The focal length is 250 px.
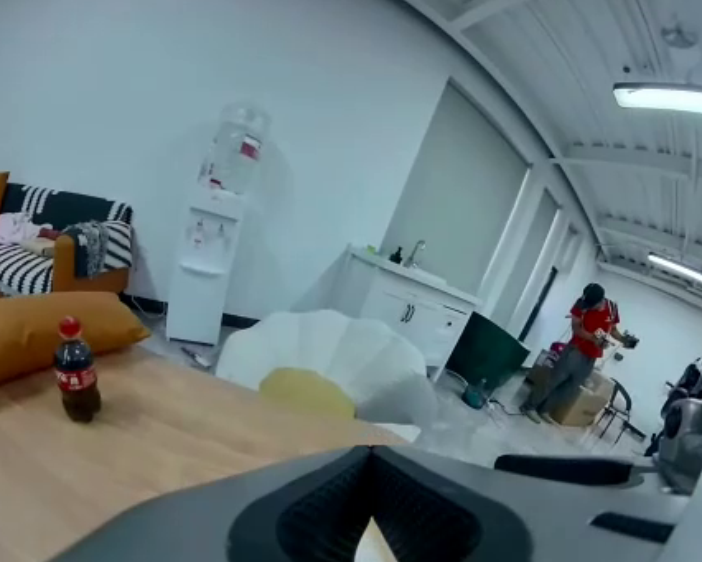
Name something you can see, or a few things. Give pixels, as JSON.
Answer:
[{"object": "bottle", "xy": [76, 373]}]

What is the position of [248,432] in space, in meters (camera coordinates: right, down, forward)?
(-0.178, 0.247, 0.353)

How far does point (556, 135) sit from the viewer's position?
2.054 metres

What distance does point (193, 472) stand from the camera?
0.246 metres

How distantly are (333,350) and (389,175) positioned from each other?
1311 millimetres

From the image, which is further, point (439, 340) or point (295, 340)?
point (439, 340)

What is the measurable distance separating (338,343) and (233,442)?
0.852 meters

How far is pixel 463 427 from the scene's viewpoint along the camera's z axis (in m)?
1.327

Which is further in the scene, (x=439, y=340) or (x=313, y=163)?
(x=439, y=340)

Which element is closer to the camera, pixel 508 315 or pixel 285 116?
pixel 285 116

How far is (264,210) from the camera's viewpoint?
152.3 cm

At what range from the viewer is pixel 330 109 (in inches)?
59.24

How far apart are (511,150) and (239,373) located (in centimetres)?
306.6

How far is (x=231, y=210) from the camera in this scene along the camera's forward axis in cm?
118.5

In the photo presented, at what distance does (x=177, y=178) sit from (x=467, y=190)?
7.327 feet

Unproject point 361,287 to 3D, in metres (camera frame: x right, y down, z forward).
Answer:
(0.064, 0.038, 1.501)

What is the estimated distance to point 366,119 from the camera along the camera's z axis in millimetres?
1604

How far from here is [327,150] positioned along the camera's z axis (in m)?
1.572
